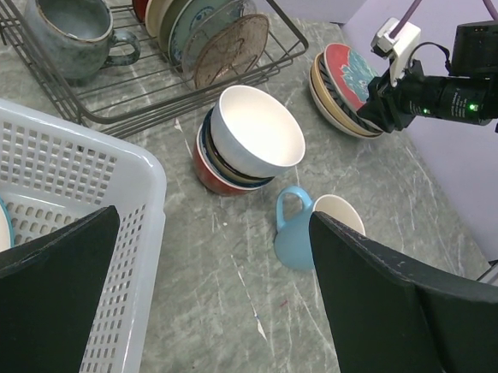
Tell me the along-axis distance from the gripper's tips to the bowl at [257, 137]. 223 millimetres
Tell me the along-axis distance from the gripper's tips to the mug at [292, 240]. 133 millimetres
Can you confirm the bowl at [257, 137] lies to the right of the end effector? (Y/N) Y
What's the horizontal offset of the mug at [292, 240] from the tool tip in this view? 90 millimetres right
